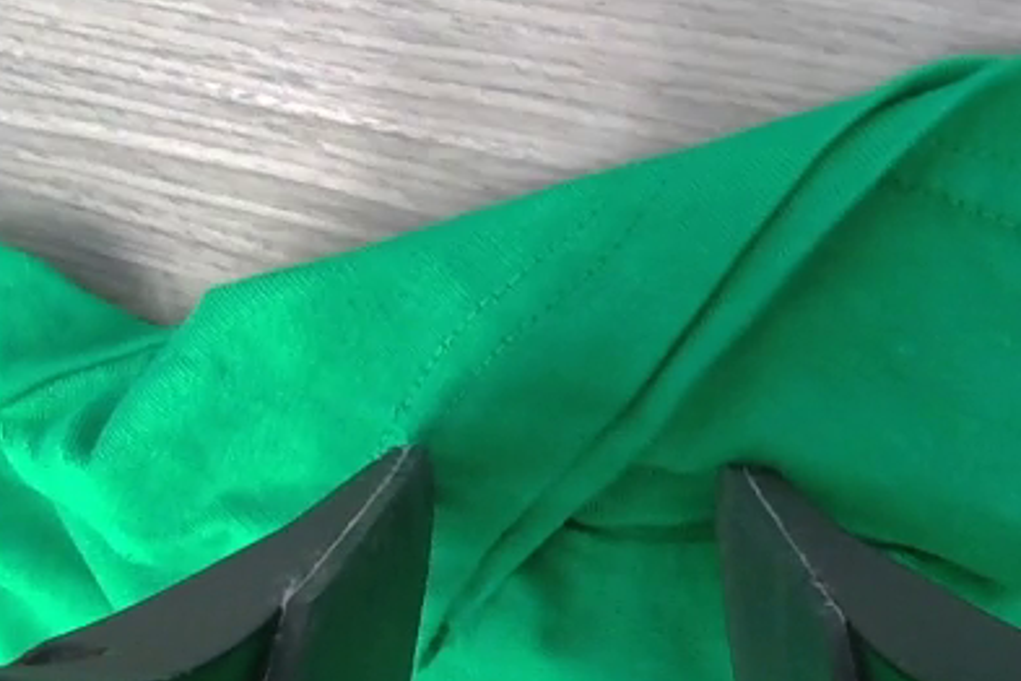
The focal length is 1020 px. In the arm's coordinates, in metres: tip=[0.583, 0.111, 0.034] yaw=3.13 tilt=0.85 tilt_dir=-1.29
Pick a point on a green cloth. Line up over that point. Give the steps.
Green cloth: pixel (952, 297)
Where the gripper would land: (569, 477)
Error right in the image ≈ 0.053 m
Error up in the image ≈ 0.027 m
Image right, in the arm's axes = (cos(yaw), sin(yaw)) = (cos(3.13), sin(3.13)) = (-1.000, 0.012)
Image up, in the arm's axes = (-sin(yaw), cos(yaw)) = (-0.012, -1.000)
Move = error right × image right + error up × image up = 0.053 × (-1.000, 0.012) + 0.027 × (-0.012, -1.000) = (-0.053, -0.026) m
New position = tip + move = (0.583, 0.111) + (-0.053, -0.026) = (0.530, 0.085) m
Distance to move = √((-0.053)² + (-0.026)²) = 0.059 m
Lined up before the move (within 0.02 m)? 0.059 ≥ 0.02, so no
